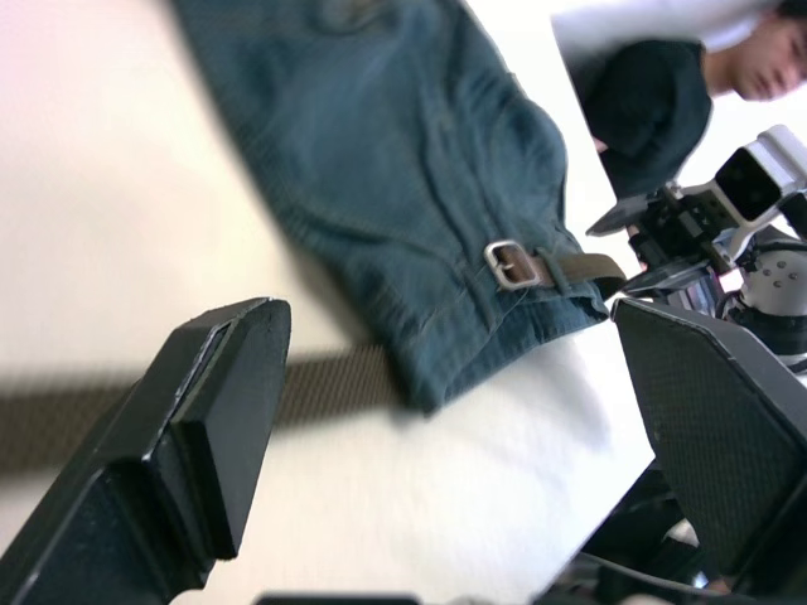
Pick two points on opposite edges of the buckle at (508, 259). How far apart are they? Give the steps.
True span ≈ 3.7 cm
Opposite edges: (498, 241), (523, 287)
Span in pixels = √((523 − 498)² + (287 − 241)²) = 52 px
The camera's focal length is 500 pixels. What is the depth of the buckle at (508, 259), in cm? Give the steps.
Distance = focal length × true span / span in pixels = 500 × 3.7 / 52 = 35.6 cm
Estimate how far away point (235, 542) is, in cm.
7.0
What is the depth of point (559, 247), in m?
0.424
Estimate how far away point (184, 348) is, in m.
0.069
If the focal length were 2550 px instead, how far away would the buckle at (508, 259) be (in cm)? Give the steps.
Distance = focal length × true span / span in pixels = 2550 × 3.7 / 52 = 181.4 cm
